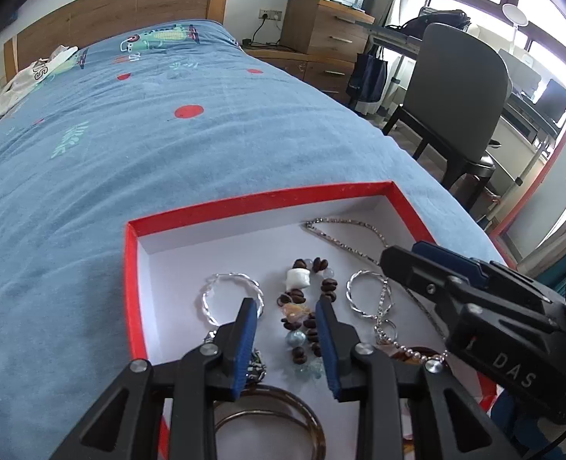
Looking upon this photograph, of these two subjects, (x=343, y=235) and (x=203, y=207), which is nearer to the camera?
(x=203, y=207)

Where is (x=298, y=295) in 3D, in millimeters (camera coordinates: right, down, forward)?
(9, 40, 141)

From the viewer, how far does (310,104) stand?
1.186 feet

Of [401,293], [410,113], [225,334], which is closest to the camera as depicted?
[225,334]

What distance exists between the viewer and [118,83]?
0.384 meters

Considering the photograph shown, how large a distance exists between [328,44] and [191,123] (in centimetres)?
146.1

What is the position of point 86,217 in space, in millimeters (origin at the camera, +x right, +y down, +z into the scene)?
(-174, -14, 156)

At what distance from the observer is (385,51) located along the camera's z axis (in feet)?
3.799

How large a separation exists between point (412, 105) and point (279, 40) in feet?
3.987

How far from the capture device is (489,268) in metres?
0.113

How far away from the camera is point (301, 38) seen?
3.852 ft

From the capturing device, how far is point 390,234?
18.8 centimetres

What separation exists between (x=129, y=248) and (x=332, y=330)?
0.114 metres

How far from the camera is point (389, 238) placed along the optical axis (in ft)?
0.620

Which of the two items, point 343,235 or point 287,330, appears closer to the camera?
point 287,330

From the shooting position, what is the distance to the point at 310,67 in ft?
4.176

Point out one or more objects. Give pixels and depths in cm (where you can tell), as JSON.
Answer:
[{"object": "box", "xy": [134, 287], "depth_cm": 10.9}, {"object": "blanket", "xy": [174, 156], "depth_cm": 22.0}, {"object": "bead bracelet", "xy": [305, 314]}]

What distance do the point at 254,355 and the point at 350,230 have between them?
0.123 meters
